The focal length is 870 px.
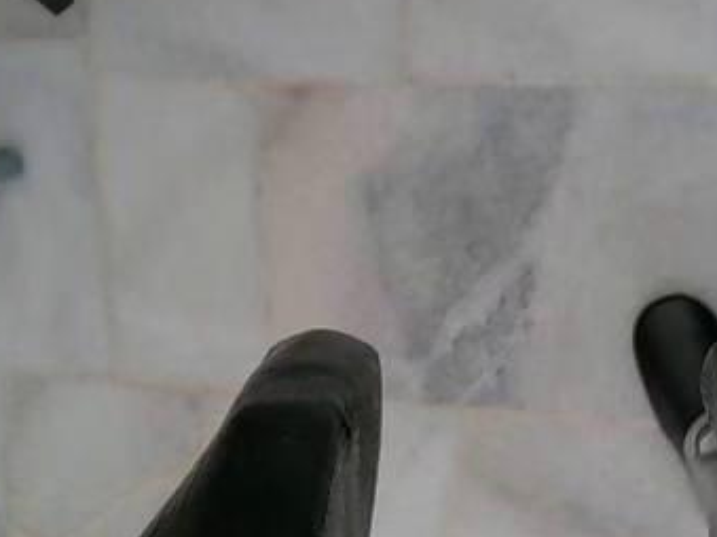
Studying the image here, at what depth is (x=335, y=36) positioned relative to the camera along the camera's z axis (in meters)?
0.675

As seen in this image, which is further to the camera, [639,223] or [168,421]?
[168,421]

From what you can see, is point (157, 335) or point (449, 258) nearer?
point (449, 258)

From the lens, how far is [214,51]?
0.708 metres

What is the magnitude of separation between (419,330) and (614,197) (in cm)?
18.0

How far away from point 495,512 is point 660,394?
164 mm

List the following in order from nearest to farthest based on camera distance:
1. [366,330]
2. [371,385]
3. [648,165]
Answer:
[371,385] < [648,165] < [366,330]

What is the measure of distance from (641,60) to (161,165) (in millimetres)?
387

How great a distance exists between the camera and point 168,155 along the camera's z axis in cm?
72.7

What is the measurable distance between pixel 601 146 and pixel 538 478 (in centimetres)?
25.7

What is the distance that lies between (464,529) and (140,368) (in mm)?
302

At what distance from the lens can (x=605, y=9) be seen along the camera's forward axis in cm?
60.8

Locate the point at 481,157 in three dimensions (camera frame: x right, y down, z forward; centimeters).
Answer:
(9.2, -8.3, 64.4)

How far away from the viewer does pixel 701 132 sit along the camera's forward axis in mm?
590

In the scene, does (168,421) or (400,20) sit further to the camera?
(168,421)

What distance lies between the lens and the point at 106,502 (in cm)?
77.3

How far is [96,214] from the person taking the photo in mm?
753

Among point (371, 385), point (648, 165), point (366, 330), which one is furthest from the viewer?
point (366, 330)

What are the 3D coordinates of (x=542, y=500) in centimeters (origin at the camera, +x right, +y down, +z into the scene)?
(14.1, 17.9, 64.5)

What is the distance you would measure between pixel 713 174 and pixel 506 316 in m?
0.184

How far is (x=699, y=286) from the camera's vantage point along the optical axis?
600 mm

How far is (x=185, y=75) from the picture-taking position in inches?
28.26

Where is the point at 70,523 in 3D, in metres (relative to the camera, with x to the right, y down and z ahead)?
(-0.251, 0.226, 0.790)
